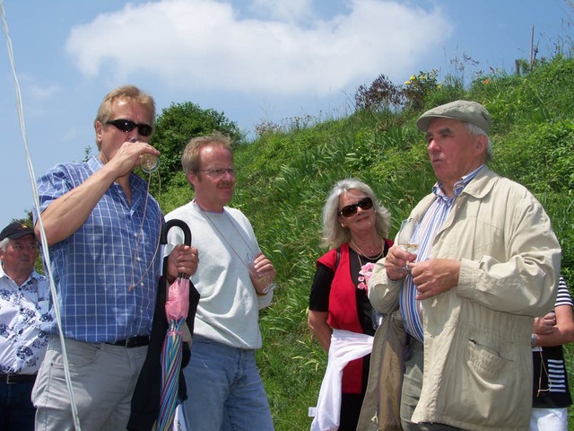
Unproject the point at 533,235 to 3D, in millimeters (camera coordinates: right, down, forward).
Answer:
(1081, 89, 2789)

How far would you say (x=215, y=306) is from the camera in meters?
3.59

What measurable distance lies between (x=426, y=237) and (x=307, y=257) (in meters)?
4.11

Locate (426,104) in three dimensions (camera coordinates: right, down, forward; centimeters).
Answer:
(230, -182, 1046)

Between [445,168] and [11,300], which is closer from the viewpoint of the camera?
[445,168]

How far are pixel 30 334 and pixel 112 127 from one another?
2317mm

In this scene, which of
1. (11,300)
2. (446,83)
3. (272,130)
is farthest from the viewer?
(272,130)

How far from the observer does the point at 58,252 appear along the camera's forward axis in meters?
2.79

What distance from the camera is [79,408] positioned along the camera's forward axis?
2.67 metres

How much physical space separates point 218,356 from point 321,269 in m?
0.98

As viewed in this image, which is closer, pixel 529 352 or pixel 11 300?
pixel 529 352

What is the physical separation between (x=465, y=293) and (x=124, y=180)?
1.71m

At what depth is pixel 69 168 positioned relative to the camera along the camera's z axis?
117 inches

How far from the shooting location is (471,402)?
2.67m

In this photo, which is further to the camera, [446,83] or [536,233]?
[446,83]

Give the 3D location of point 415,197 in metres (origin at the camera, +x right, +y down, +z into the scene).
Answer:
(1.43, -0.19, 7.04)

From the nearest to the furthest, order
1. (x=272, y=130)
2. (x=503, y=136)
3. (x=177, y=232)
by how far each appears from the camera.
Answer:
(x=177, y=232), (x=503, y=136), (x=272, y=130)

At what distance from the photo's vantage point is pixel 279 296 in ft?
25.2

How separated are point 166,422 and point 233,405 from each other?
891mm

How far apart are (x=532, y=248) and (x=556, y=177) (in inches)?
153

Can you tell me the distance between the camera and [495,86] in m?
9.78

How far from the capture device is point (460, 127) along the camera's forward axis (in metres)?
3.13

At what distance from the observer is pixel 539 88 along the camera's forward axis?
8.66m
